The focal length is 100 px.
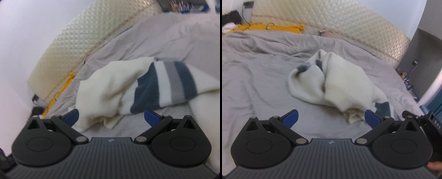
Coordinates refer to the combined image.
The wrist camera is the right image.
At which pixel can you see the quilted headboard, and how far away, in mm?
[346,23], 809 mm

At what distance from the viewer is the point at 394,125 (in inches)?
3.06

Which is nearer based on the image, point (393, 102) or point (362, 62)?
point (393, 102)

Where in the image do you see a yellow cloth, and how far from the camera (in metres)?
(267, 27), 0.605 metres

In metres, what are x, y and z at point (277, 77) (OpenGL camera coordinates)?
(-0.208, 0.033, -0.355)

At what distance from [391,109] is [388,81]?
0.389 meters

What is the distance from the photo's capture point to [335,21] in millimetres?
790

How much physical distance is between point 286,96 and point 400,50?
130.9 cm

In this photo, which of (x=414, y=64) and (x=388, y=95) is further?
(x=414, y=64)

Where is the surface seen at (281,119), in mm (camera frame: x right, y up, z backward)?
(-52, -33, -94)

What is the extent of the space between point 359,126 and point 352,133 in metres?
0.046

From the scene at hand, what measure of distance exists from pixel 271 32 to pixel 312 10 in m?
0.428

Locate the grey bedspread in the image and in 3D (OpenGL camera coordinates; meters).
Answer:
[256, 77], at (-0.281, 0.036, -0.311)

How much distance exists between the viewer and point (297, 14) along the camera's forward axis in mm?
703

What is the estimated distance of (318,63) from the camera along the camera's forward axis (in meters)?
0.385

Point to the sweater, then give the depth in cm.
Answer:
[339,84], 32.1 cm

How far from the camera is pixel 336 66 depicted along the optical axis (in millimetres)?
379

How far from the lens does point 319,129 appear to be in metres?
0.263

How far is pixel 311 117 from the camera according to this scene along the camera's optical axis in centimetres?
28.9

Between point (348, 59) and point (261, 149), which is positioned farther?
point (348, 59)

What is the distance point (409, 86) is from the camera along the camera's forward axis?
1169 millimetres
